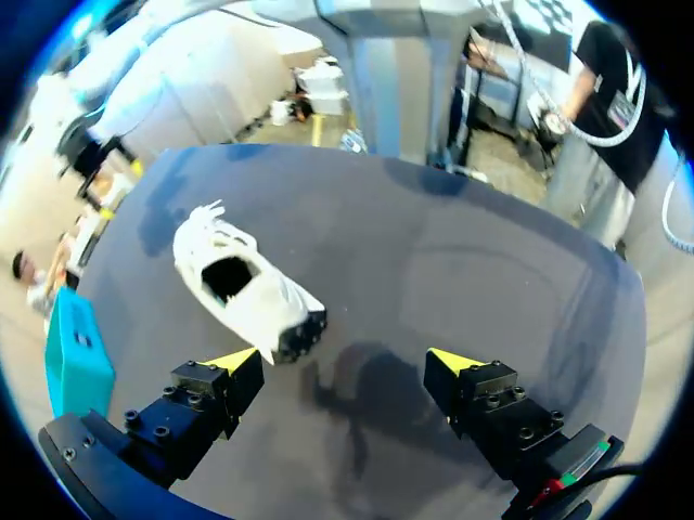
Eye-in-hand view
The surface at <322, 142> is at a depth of 1746 mm.
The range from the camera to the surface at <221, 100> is 1606 mm.
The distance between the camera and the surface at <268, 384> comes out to 232 mm.
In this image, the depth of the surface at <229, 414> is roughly 68 mm.
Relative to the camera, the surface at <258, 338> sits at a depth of 178 mm.
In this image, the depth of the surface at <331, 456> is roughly 183 mm.
